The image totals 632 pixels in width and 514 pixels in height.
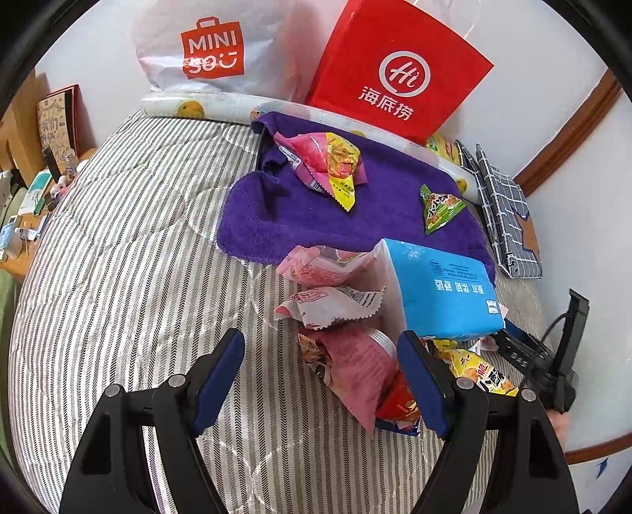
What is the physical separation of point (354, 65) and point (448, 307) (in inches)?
13.90

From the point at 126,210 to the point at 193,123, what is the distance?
0.585 feet

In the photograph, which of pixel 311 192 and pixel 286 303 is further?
pixel 311 192

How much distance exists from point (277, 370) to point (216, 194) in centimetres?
17.9

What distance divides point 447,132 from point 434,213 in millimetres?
343

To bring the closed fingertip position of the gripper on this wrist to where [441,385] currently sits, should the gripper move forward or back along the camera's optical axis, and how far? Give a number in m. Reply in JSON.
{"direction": "back", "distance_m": 0.060}

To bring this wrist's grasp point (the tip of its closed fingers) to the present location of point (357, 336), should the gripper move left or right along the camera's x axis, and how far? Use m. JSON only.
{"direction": "right", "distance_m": 0.023}

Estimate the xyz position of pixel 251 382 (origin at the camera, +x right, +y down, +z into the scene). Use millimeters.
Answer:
(-50, 81, 155)

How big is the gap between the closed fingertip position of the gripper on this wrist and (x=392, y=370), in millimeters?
52

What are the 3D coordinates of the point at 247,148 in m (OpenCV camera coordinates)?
(-0.096, -0.156, 0.277)

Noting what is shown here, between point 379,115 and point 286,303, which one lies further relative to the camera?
point 379,115

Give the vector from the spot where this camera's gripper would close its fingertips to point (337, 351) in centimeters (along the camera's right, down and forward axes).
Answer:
(1.0, 1.6, 1.3)

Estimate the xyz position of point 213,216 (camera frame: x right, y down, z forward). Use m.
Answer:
(-0.103, -0.050, 0.212)

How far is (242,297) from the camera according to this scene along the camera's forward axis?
185mm

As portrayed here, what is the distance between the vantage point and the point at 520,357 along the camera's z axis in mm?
183

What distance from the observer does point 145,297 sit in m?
0.152

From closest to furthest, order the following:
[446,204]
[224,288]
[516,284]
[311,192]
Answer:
1. [224,288]
2. [311,192]
3. [446,204]
4. [516,284]

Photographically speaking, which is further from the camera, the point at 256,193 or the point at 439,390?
the point at 256,193

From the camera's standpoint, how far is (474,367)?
14.8cm

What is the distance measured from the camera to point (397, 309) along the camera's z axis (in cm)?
16.9

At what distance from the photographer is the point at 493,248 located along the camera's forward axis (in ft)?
1.310

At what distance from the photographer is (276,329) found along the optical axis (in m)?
0.183

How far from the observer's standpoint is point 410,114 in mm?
337

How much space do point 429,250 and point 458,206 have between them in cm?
13.7

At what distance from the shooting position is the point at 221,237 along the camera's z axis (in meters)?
0.193

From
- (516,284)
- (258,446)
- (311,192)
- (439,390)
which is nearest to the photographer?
(439,390)

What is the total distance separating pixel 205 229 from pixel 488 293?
29.0 centimetres
